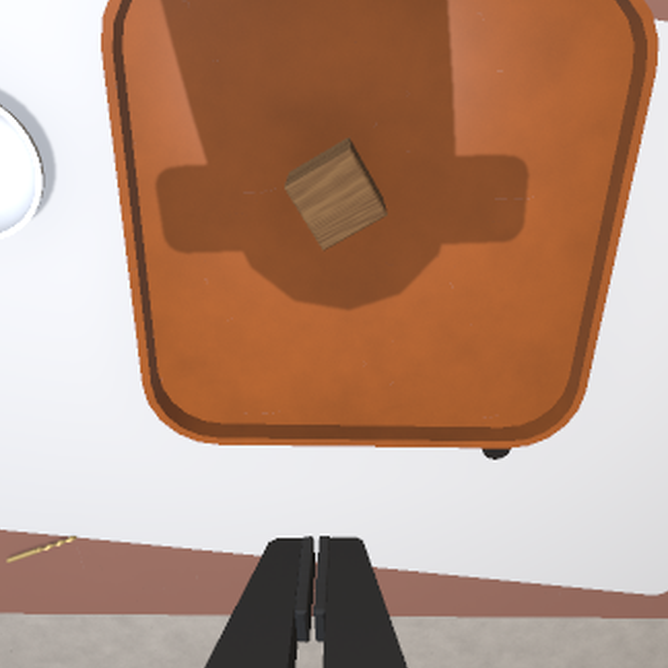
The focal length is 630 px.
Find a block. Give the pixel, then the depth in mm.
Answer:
(335,194), 332 mm

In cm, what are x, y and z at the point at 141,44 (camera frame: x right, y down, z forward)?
(-10.2, -15.5, 33.8)

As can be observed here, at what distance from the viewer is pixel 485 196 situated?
0.373m

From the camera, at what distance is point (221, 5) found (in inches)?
12.96

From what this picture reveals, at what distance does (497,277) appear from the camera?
396 mm

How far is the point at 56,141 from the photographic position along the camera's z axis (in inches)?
14.32

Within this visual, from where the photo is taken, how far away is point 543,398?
436 millimetres

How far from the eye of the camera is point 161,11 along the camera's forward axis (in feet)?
1.085

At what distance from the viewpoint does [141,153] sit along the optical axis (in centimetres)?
36.3

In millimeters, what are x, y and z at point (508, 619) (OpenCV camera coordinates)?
(443, 718, 1603)

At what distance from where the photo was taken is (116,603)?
52.9 cm

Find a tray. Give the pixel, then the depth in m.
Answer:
(452, 149), 0.361 m
